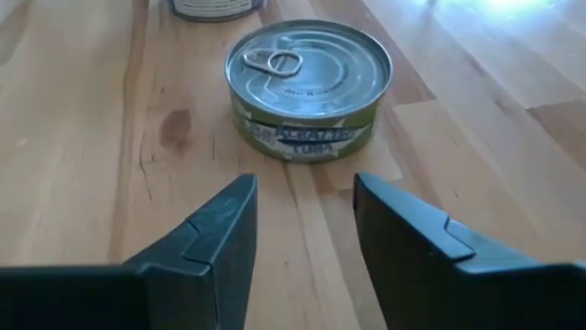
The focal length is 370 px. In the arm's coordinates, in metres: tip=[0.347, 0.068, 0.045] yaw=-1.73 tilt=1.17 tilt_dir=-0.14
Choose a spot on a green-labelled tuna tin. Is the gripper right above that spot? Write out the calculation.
Green-labelled tuna tin: pixel (308, 68)
Spot straight below the gripper: (310, 275)
Offset right in the image ≈ 0.005 m
Offset up in the image ≈ 0.097 m
Image right, in the arm's axes = (cos(yaw), sin(yaw)) = (cos(-1.73), sin(-1.73)) = (-0.159, -0.987)
Image up, in the arm's axes = (-sin(yaw), cos(yaw)) = (0.987, -0.159)
Move = offset right * image right + offset up * image up = 0.005 * (-0.159, -0.987) + 0.097 * (0.987, -0.159) = (0.095, -0.020) m
Target = tip + move = (0.347, 0.068) + (0.095, -0.020) = (0.442, 0.048) m
Length of the move = sqrt(0.095^2 + (-0.020)^2) = 0.097 m
Lined up (within 0.02 m)? 0.097 >= 0.02, so no
